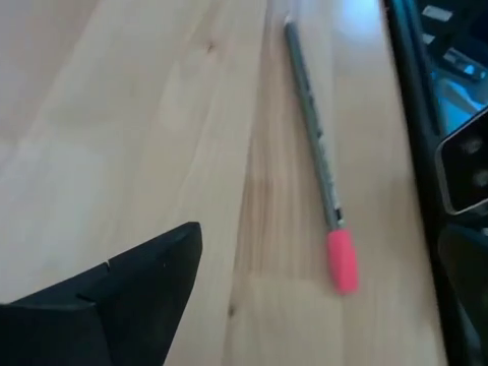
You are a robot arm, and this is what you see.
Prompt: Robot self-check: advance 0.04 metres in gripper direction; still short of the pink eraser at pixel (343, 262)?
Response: no

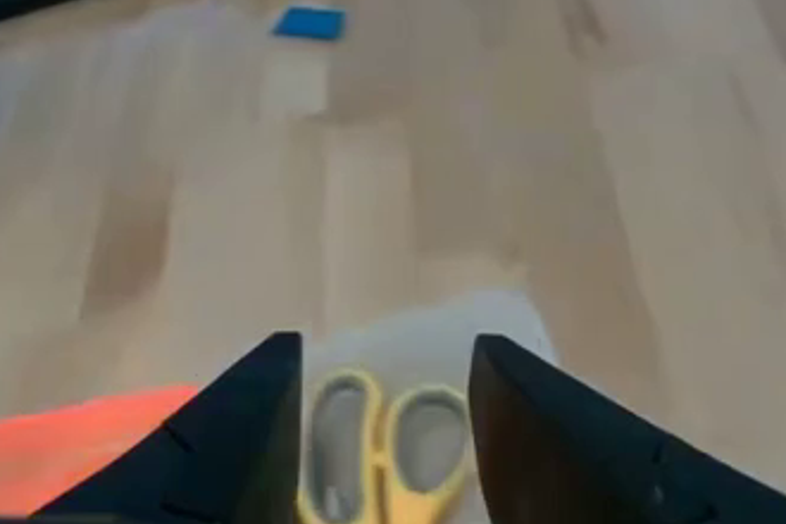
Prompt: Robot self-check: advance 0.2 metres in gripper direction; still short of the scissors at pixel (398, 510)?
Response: no

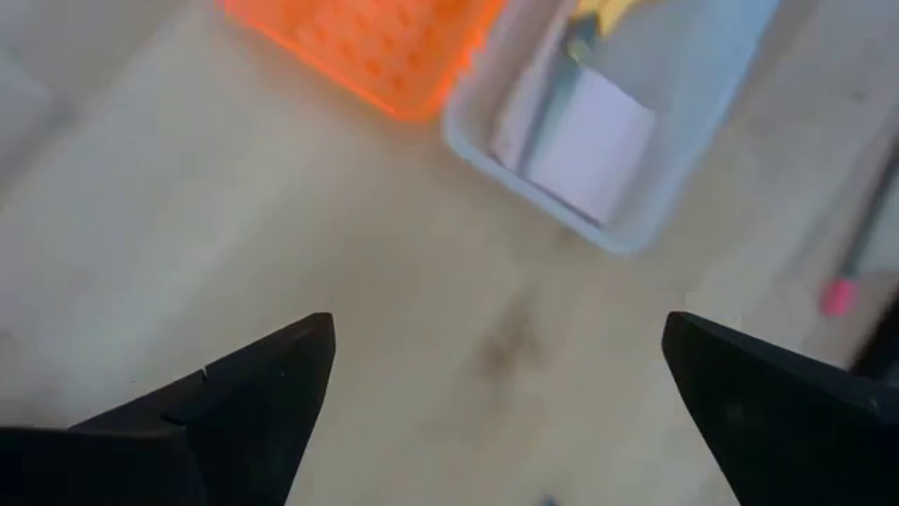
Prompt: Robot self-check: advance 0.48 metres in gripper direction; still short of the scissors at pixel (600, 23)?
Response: no

